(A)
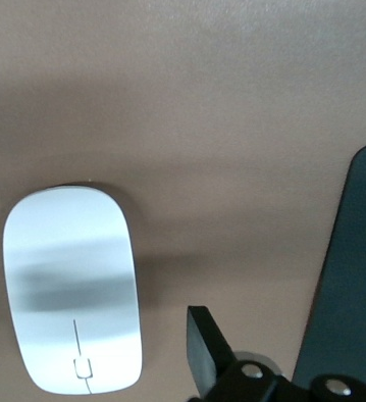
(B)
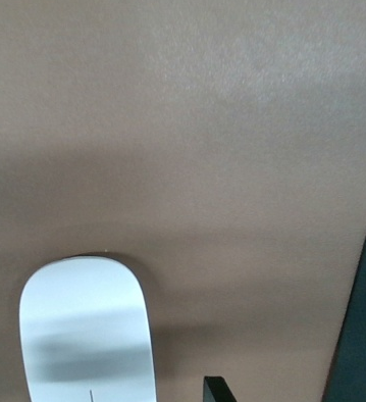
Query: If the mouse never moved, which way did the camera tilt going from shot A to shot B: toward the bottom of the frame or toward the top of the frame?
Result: Toward the top of the frame
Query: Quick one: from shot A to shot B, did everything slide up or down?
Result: Down
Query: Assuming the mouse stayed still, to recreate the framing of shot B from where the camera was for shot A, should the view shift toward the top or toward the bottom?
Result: Toward the top
